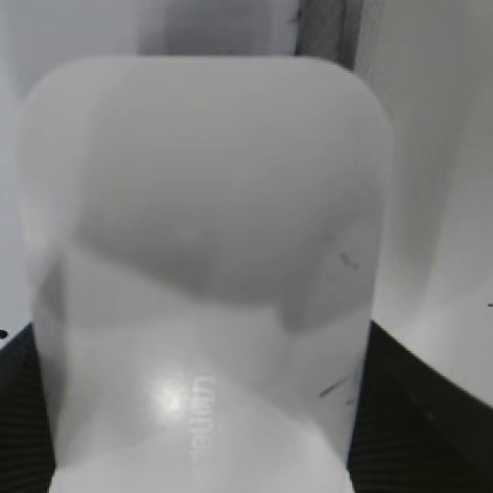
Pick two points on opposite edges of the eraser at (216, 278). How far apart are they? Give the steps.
Actual span ~ 6.0 cm
Endpoints: (31, 278), (374, 278)
Span in pixels = 374 - 31 = 343 px
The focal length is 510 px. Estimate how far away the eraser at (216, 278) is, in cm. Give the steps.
Depth = focal length * actual span / span in pixels = 510 * 6.0 / 343 = 8.9 cm
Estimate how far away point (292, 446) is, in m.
0.100
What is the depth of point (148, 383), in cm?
9.5
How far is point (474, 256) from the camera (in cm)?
15.7
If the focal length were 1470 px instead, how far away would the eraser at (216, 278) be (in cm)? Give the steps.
Depth = focal length * actual span / span in pixels = 1470 * 6.0 / 343 = 25.7 cm
